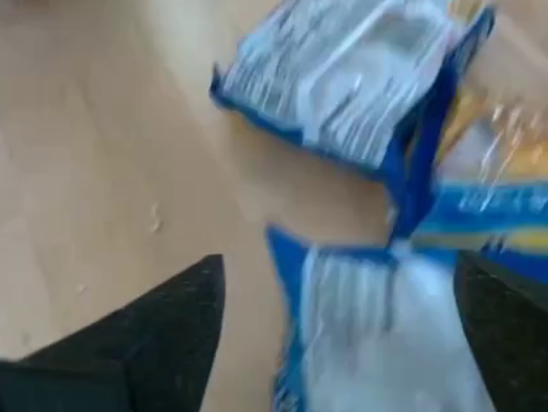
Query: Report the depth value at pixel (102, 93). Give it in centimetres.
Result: 23 centimetres
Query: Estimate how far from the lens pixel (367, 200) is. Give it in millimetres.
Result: 196 millimetres
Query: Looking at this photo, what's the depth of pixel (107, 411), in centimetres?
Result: 5 centimetres
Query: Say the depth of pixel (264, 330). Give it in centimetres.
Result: 18 centimetres
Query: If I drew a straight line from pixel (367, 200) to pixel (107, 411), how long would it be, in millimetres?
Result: 158 millimetres
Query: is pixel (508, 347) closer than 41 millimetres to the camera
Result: no
